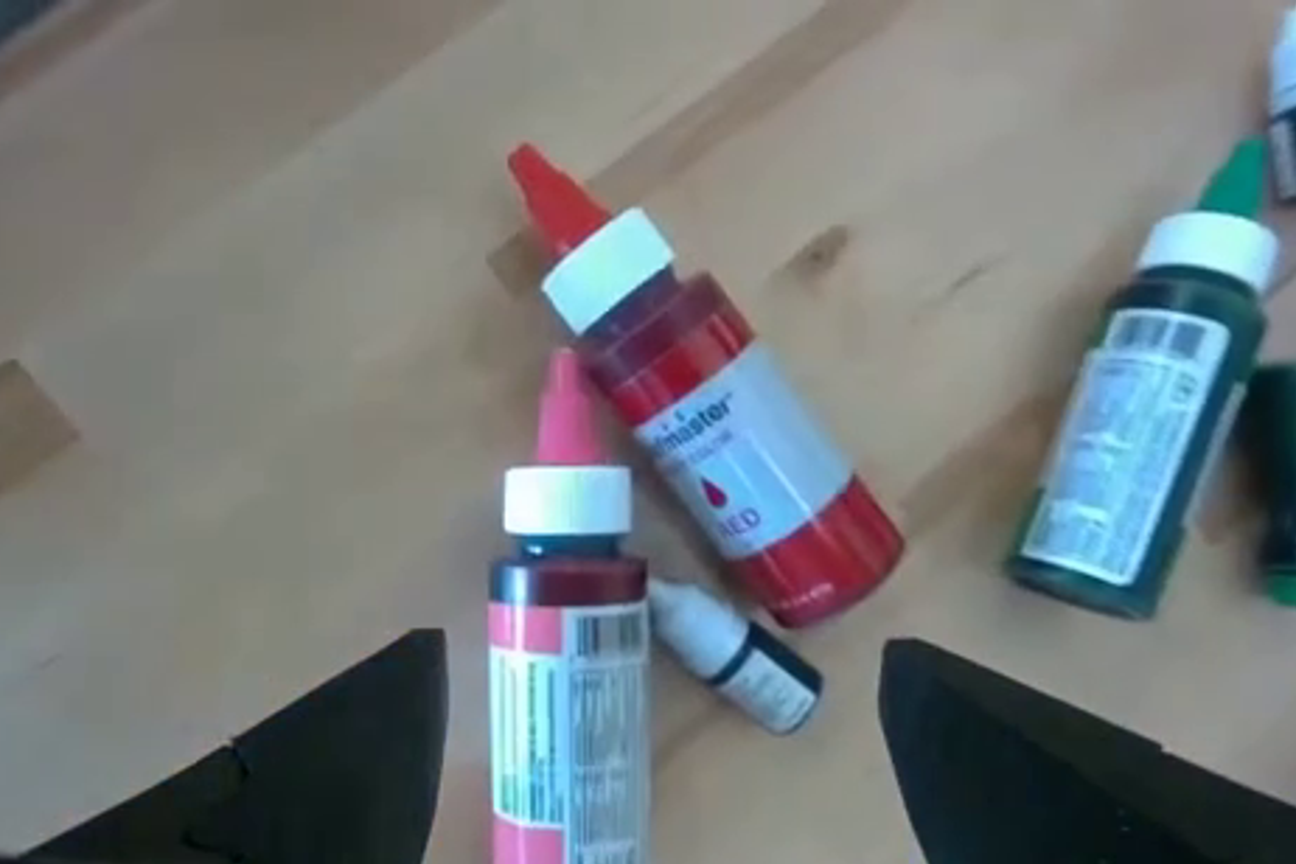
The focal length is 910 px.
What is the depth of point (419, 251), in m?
0.208
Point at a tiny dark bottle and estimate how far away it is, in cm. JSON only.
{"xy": [747, 669], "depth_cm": 20.4}
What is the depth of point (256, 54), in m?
0.201
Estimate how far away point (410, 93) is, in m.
0.206
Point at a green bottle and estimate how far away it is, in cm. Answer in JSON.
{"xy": [1140, 422], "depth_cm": 20.4}
